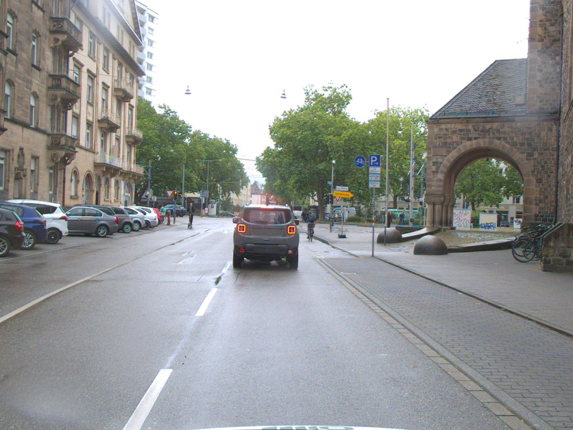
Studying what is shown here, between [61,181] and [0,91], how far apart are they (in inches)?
491

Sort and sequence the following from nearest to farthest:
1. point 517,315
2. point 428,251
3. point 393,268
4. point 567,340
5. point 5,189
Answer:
point 567,340 → point 517,315 → point 393,268 → point 428,251 → point 5,189

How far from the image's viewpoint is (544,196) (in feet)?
106

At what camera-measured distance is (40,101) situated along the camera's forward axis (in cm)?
3593

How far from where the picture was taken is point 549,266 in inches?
606

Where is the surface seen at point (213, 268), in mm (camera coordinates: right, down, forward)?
(-1862, 1318, 14778)

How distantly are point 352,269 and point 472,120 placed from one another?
21045 millimetres

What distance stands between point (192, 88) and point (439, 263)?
27075 millimetres

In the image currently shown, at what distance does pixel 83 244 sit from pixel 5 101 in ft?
44.3

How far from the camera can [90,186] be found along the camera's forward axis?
48.0 meters

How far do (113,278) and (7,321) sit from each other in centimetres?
483

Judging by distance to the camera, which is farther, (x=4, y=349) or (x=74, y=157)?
(x=74, y=157)

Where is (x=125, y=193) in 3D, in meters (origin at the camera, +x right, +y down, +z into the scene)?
(-16.95, -2.13, 60.58)

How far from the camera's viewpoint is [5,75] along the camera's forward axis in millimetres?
28608

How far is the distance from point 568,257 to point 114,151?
4574 centimetres

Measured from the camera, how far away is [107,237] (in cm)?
2930

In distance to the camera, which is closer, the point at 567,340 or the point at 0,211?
the point at 567,340

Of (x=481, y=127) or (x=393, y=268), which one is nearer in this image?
(x=393, y=268)

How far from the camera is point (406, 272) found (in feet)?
50.0

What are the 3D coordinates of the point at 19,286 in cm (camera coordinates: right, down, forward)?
(-509, 130, 1093)

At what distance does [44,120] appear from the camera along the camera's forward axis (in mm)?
36690

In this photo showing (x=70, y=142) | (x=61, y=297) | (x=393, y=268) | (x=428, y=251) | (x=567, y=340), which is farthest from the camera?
(x=70, y=142)

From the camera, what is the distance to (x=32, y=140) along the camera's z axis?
34.7 metres
